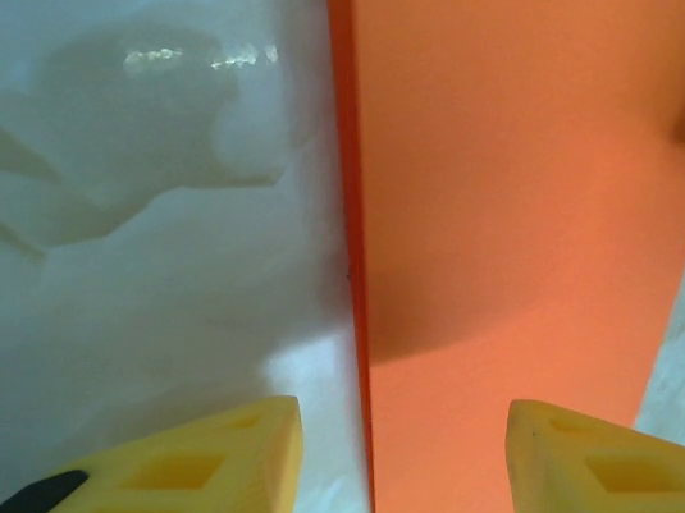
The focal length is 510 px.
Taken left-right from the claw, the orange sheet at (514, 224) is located 2.2 cm right.
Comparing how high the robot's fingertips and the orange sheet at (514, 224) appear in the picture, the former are lower.
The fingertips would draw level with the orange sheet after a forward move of 2.7 cm.
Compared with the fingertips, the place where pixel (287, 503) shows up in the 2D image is lower.
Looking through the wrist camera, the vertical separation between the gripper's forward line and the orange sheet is 2.8 cm up.
